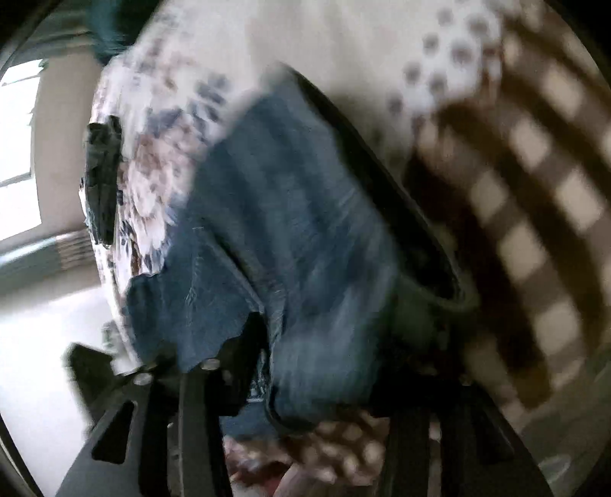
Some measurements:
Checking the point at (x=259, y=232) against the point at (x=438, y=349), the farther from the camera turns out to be the point at (x=259, y=232).
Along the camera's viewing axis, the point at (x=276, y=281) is 111 mm out.
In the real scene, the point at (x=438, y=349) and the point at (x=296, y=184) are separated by 91 mm, point to point.
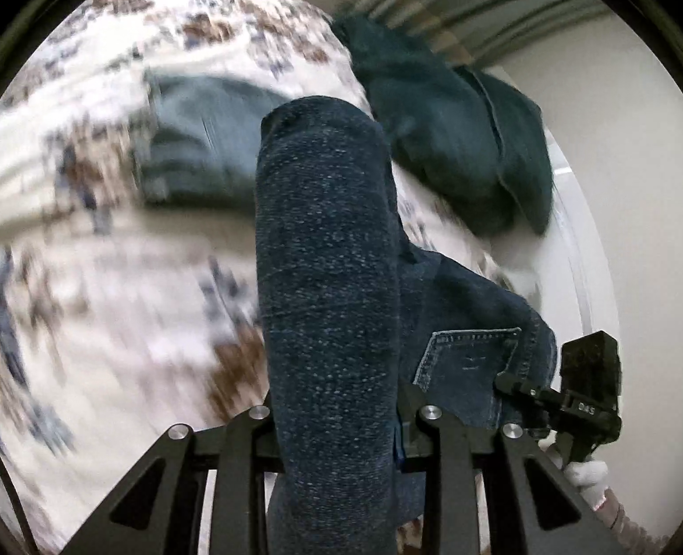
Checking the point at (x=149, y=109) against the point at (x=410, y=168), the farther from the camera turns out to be the point at (x=410, y=168).
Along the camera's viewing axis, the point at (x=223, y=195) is 296 mm out.
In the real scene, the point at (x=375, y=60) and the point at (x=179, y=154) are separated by 729 mm, point to point.
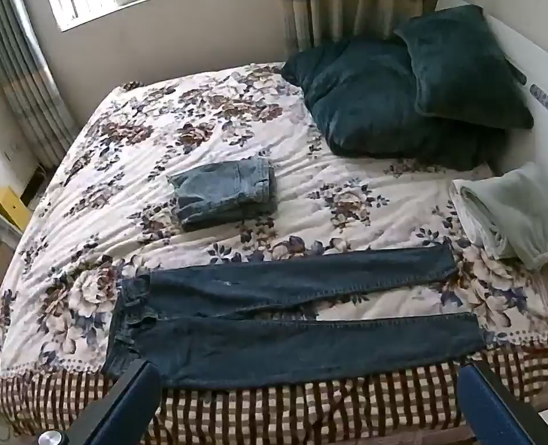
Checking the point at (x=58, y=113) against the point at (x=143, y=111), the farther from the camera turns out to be the point at (x=58, y=113).
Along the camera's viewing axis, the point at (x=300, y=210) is 1043 mm out.
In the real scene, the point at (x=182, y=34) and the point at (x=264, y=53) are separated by 521 mm, point to point.
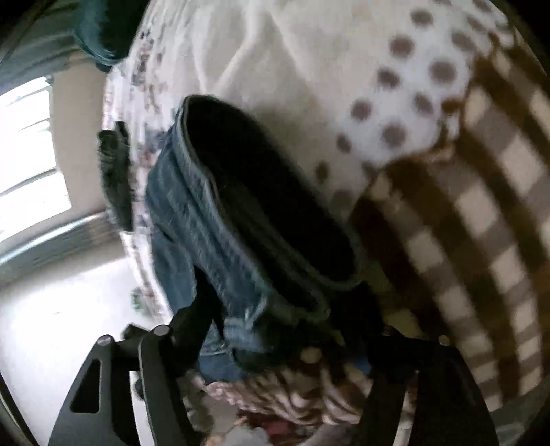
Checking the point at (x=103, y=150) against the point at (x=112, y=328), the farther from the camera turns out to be the point at (x=112, y=328).
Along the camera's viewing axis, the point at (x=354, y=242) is 105 mm out.
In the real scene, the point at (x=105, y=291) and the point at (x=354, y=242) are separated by 2594 mm, point to point.
